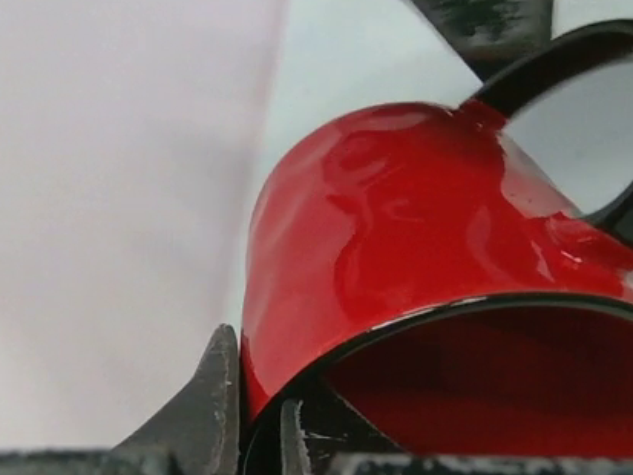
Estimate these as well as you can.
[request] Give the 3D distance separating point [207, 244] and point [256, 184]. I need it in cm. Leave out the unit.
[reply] 8.3
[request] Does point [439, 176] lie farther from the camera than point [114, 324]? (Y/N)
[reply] N
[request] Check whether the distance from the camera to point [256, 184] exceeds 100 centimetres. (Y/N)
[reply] N
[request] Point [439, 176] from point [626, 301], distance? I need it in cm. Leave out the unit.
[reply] 3.9
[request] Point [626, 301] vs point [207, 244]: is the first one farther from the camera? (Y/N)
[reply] N
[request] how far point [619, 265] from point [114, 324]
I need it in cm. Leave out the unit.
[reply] 48.2
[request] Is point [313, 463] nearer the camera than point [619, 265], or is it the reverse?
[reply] point [313, 463]
